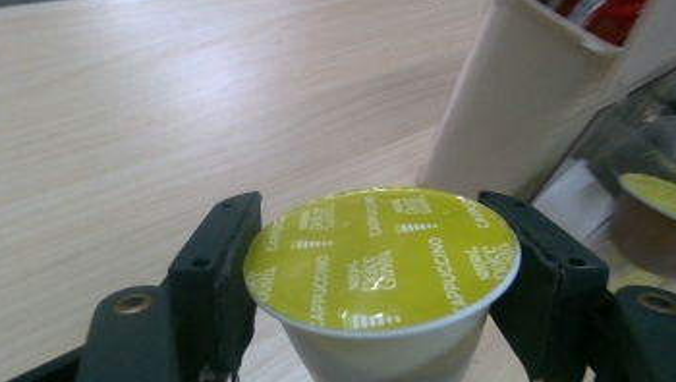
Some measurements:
Tell me the distance from the camera to the point at (418,201). Say it as you would aloud.
Answer:
nine centimetres
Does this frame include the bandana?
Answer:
no
between the point at (28,220) and the coffee capsule located at (381,255) which is further from camera
It may not be in the frame, in which case answer "skip".
Answer:
the point at (28,220)
